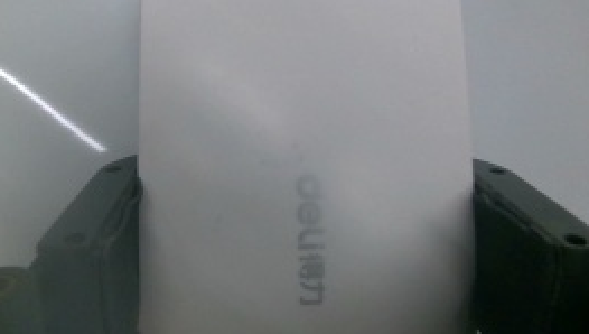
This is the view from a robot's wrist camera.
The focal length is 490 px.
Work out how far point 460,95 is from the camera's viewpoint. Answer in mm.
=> 90 mm
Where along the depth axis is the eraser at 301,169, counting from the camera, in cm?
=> 8.5 cm
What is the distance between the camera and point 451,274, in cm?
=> 8.8 cm
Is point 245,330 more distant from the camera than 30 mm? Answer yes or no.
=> yes
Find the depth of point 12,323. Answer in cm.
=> 5.5 cm
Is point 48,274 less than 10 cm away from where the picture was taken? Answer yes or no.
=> yes
